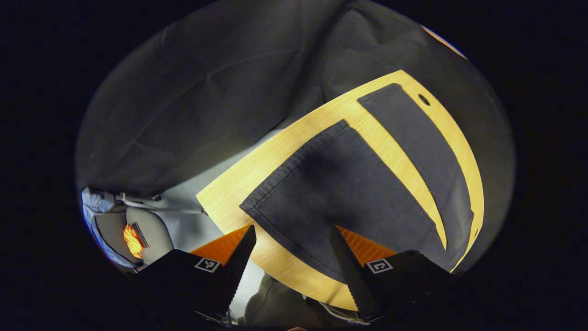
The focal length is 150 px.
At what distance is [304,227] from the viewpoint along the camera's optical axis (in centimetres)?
19.1

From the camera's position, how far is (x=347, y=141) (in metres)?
0.223

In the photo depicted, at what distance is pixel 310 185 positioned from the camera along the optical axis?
0.205 m

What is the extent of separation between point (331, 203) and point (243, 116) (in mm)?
635

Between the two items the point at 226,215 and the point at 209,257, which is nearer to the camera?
the point at 209,257

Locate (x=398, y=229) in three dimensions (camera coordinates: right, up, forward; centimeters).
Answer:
(18.9, -12.3, 19.2)

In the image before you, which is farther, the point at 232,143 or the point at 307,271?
the point at 232,143

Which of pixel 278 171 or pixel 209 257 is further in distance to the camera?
pixel 278 171

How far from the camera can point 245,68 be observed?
1.225 feet

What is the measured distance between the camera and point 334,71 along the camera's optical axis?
1.879 ft

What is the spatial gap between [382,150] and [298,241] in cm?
21.6

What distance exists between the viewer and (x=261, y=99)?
59.4 centimetres

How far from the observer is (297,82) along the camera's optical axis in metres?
0.611

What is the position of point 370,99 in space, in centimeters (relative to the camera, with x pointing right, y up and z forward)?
(15.9, 16.2, 24.5)

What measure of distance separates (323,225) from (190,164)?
905mm

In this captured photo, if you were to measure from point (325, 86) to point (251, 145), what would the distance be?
0.650m

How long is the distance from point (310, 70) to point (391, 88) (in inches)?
18.67

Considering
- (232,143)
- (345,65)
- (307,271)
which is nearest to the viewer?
(307,271)

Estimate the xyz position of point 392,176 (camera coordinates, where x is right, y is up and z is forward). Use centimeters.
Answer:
(17.1, -1.5, 21.4)

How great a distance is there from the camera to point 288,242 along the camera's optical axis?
0.185 meters

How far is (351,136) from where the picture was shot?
8.90 inches

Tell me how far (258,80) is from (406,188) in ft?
1.998

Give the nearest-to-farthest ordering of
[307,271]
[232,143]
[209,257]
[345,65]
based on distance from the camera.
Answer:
[209,257], [307,271], [345,65], [232,143]
